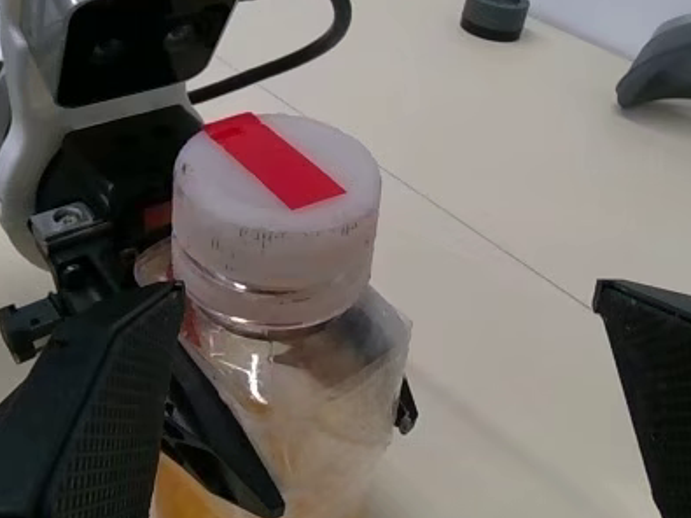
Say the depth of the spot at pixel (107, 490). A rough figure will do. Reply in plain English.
Roughly 7 centimeters.

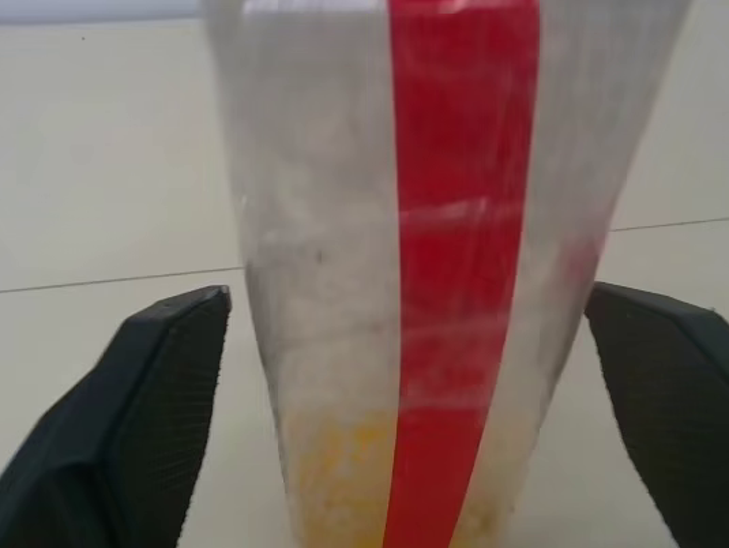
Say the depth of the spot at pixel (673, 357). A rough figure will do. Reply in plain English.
Roughly 7 centimeters.

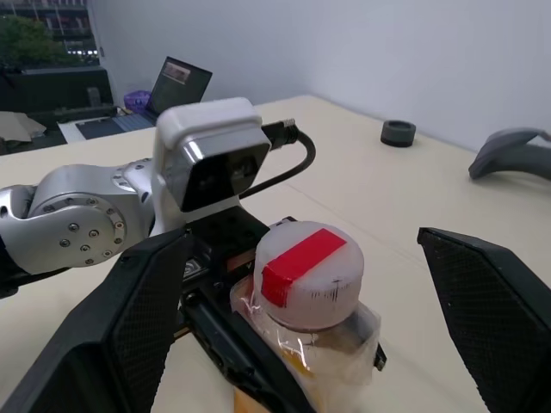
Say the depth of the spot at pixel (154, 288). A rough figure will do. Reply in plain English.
Roughly 7 centimeters.

